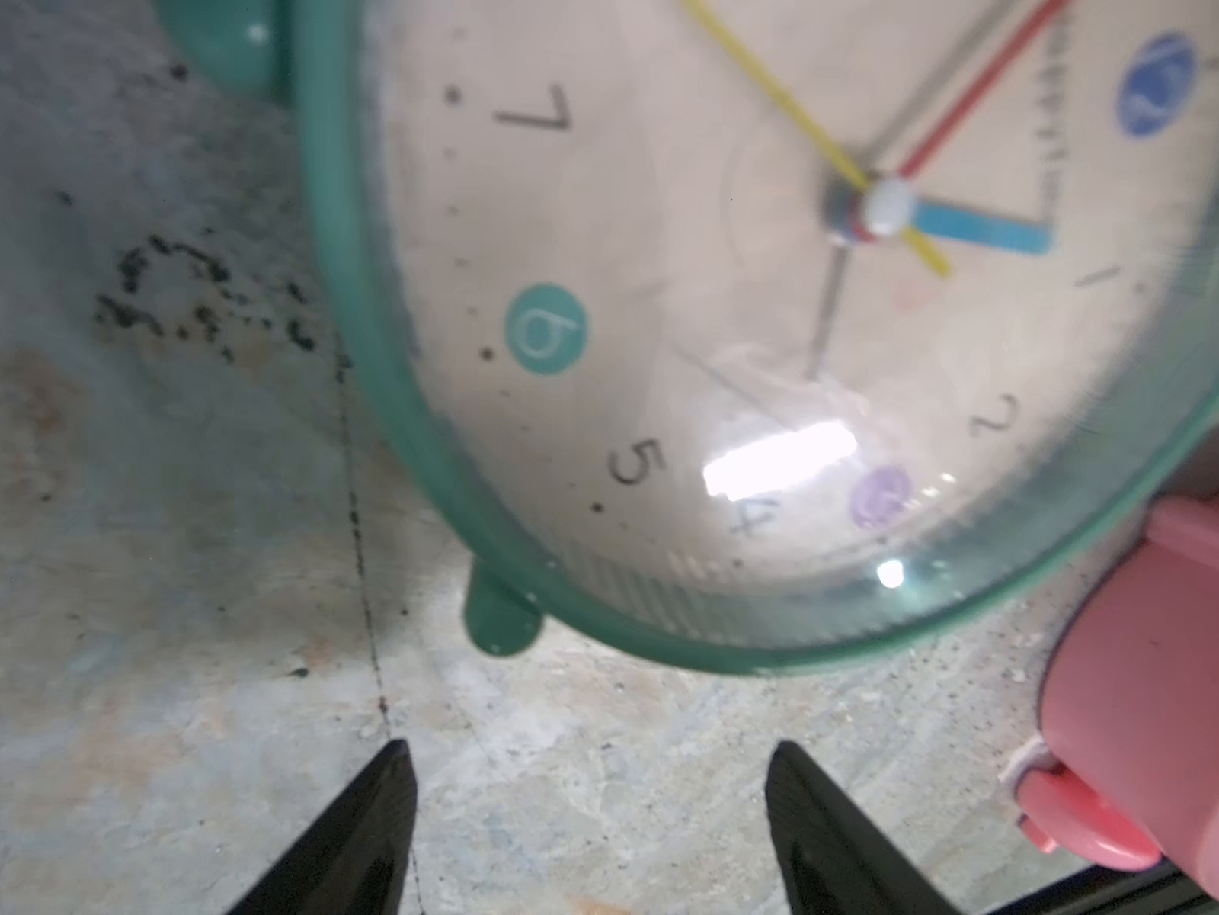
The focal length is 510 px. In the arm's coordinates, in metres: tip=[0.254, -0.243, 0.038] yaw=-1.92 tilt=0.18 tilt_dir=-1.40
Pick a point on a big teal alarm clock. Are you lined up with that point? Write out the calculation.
Big teal alarm clock: at (806, 296)
Going straight down, the gripper lands at: (572, 649)
Gap right in the image ≈ 0.033 m
Gap up in the image ≈ 0.077 m
Image right, in the arm's axes = (cos(yaw), sin(yaw)) = (cos(-1.92), sin(-1.92)) = (-0.342, -0.940)
Image up, in the arm's axes = (-sin(yaw), cos(yaw)) = (0.940, -0.342)
Move = gap right * image right + gap up * image up = 0.033 * (-0.342, -0.940) + 0.077 * (0.940, -0.342) = (0.061, -0.057) m
Goal = tip + move = (0.254, -0.243) + (0.061, -0.057) = (0.315, -0.300) m
Distance to move = sqrt(0.061^2 + (-0.057)^2) = 0.083 m
Lined up (within 0.02 m)? 0.083 >= 0.02, so no
